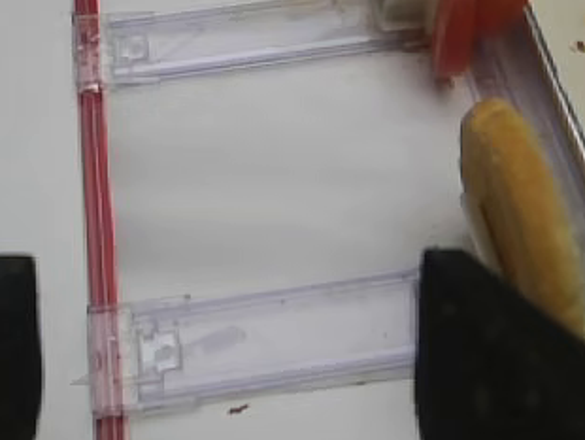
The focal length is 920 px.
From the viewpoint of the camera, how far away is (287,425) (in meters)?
0.315

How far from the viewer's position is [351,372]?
323 millimetres

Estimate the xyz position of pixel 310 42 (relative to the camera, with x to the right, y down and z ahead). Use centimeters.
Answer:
(0.8, -7.4, 38.4)

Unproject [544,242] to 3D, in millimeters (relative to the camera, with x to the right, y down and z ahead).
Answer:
(68, 6, 261)

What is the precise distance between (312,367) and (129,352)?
0.205 ft

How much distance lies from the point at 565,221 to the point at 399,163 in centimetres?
10.4

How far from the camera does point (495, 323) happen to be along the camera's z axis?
0.100 meters

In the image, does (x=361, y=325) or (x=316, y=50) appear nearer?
(x=361, y=325)

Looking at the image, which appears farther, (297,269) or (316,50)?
(316,50)

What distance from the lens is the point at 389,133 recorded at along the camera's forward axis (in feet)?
1.199

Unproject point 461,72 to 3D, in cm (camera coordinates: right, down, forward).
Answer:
(6.7, -5.8, 36.7)

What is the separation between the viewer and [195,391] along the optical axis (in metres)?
0.319

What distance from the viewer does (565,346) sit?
96 millimetres

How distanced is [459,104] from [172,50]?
11.9 cm

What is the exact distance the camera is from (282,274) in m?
0.339

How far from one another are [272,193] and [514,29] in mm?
115

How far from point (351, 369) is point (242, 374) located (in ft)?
0.121

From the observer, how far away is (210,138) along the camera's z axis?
36.3 cm

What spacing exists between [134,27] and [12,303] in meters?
0.298

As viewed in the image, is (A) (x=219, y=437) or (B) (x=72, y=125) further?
(B) (x=72, y=125)

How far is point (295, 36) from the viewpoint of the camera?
385 mm
